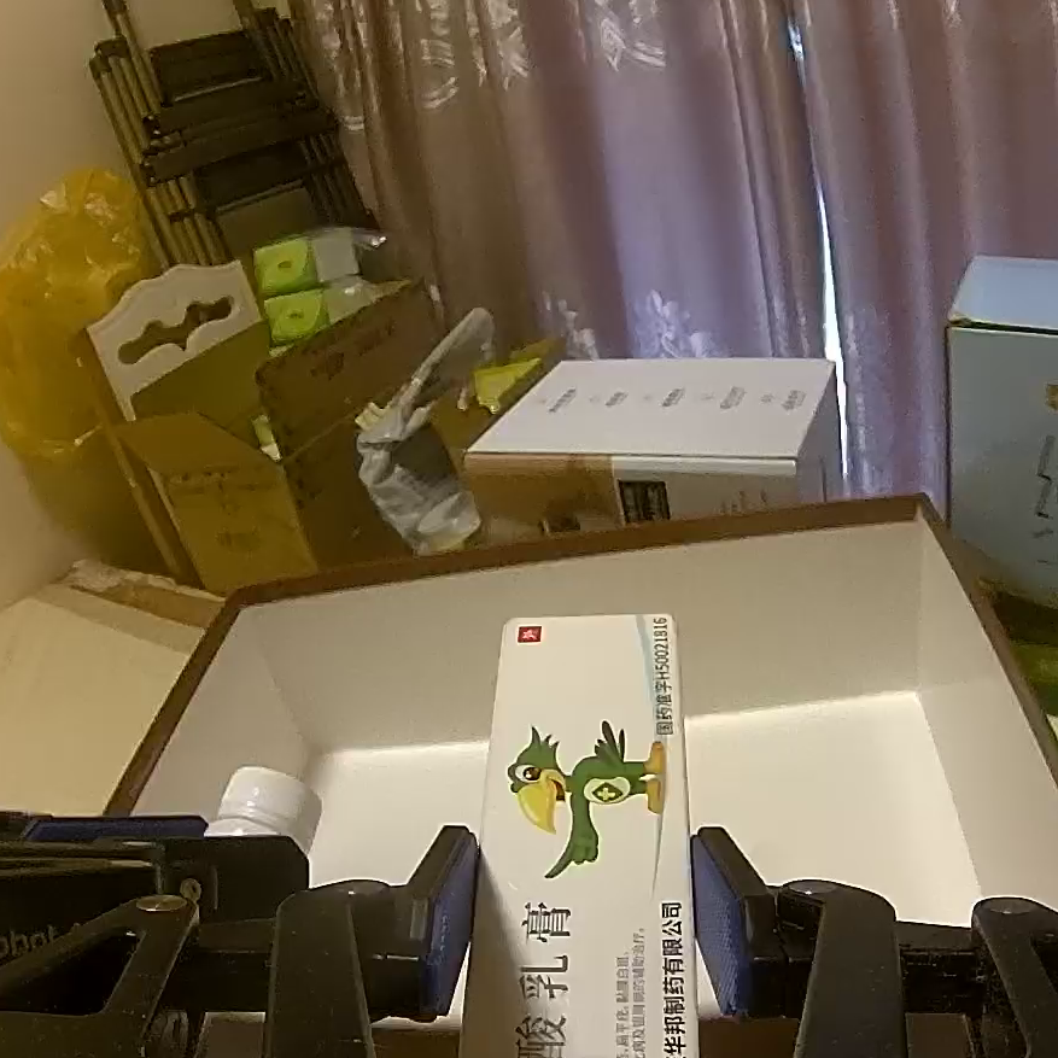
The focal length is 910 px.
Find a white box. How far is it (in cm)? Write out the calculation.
Position in the image: (615, 442)
Edges: (464, 459), (837, 416)
Size in pixels = √((837 - 464)² + (459 - 416)²) = 375 px
Real size ≈ 19.8 cm
Distance from the camera = focal length × real size / size in pixels = 910 × 19.8 / 375 = 48.0 cm
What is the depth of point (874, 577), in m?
0.41
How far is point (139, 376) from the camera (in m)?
1.24
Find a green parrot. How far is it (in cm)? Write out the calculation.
Position in the image: (601, 779)
Edges: (523, 810), (663, 754)
Size in pixels = √((663 - 523)² + (810 - 754)²) = 151 px
Real size ≈ 2.5 cm
Distance from the camera = focal length × real size / size in pixels = 910 × 2.5 / 151 = 15.1 cm
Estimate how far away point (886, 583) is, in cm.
40.9
